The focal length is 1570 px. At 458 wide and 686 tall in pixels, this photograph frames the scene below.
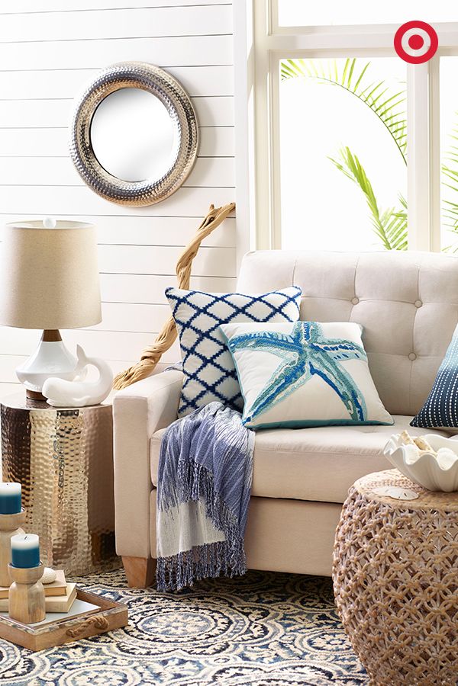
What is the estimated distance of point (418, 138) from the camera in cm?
580

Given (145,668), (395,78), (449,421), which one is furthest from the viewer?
(395,78)

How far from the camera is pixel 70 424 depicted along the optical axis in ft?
16.0

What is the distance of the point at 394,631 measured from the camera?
10.7ft

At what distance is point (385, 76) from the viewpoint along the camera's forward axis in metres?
5.89

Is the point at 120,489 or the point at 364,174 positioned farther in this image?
the point at 364,174

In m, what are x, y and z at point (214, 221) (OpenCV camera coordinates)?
(-0.05, -0.45, 5.85)

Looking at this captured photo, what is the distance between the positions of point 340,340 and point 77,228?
36.4 inches

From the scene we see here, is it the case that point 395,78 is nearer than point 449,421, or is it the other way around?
point 449,421

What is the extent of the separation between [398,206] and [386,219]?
69mm

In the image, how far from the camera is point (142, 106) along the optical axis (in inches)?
238

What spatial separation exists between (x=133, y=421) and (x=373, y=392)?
72 cm

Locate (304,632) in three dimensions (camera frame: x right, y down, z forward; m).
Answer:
(0.20, 0.76, 4.11)

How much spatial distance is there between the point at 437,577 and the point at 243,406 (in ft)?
5.64

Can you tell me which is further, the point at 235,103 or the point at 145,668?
the point at 235,103

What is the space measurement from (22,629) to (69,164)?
2.78m

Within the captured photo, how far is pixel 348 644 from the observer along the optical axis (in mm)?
3969

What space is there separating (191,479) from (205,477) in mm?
46

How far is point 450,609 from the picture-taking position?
319 centimetres

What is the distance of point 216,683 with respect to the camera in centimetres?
362

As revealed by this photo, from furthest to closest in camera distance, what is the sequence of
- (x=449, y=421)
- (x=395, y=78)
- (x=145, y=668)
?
1. (x=395, y=78)
2. (x=449, y=421)
3. (x=145, y=668)

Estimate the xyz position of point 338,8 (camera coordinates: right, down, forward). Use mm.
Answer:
(411, -1257, 5896)

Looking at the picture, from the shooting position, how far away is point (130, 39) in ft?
19.8
